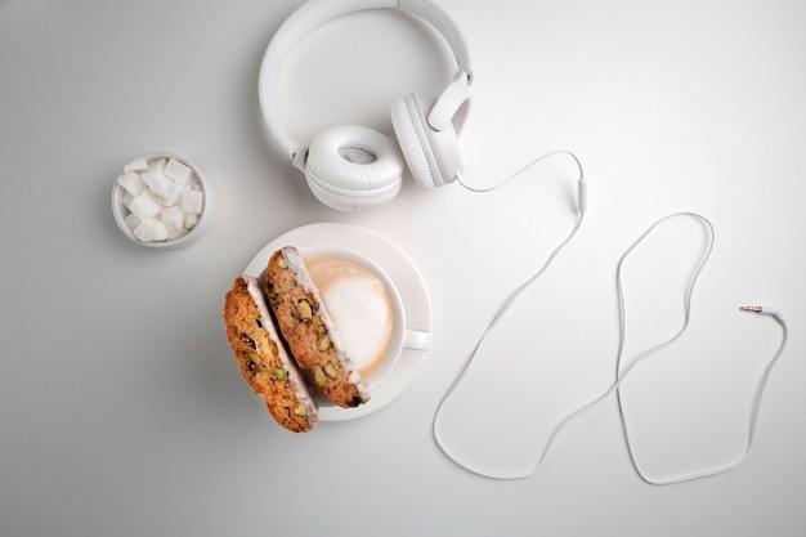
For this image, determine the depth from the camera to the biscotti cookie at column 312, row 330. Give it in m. 0.427 m
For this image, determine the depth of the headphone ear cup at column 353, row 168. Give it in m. 0.451 m
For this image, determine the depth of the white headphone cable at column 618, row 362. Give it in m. 0.528 m
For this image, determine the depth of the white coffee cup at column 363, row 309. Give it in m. 0.451 m
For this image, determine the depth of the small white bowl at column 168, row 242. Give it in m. 0.485 m
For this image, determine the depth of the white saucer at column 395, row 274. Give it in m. 0.496 m
